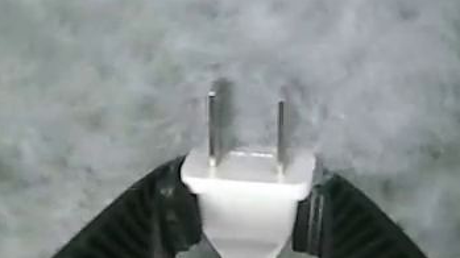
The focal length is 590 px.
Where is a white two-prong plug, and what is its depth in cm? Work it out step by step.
Position in the image: (251, 188)
Opposite edges: (190, 190), (293, 223)
Span in pixels = √((293 - 190)² + (223 - 190)²) = 108 px
Physical span ≈ 2.0 cm
Distance from the camera = focal length × physical span / span in pixels = 590 × 2.0 / 108 = 10.9 cm
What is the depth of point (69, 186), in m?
0.12
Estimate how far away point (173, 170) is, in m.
0.11
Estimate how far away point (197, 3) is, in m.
0.10
